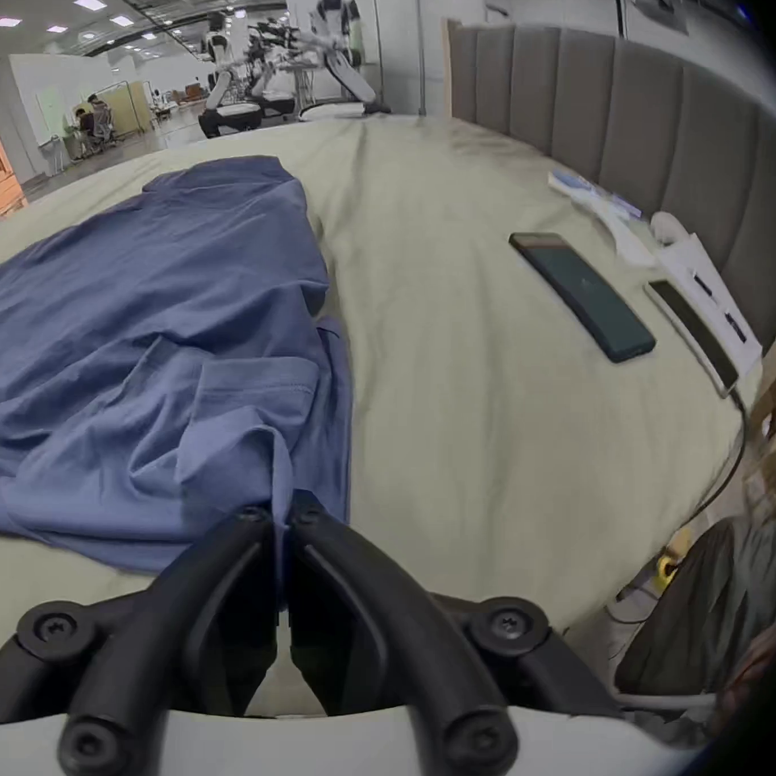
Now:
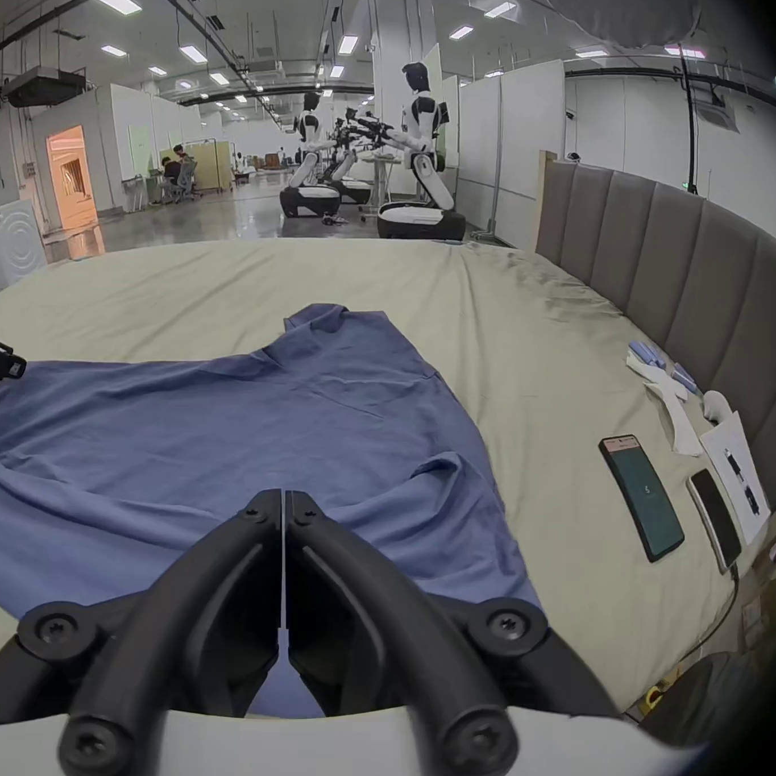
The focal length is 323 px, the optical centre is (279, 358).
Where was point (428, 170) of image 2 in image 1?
[343, 65]
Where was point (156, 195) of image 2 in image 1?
[77, 151]
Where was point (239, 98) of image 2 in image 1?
[147, 36]
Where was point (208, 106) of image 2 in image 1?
[117, 51]
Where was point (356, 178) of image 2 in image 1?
[276, 89]
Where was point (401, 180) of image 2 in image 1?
[324, 85]
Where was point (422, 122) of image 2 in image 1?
[329, 20]
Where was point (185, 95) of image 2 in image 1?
[90, 45]
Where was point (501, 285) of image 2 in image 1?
[401, 136]
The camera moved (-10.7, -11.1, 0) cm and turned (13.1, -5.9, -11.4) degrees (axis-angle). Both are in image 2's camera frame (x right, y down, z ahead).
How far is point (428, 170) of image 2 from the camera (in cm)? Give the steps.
Match in image 1: (343, 65)
Lens distortion: too large to triangulate
Depth by eye ≈ 209.5 cm
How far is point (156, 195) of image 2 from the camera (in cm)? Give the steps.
Match in image 1: (77, 151)
Lens distortion: too large to triangulate
Depth by eye ≈ 678.7 cm
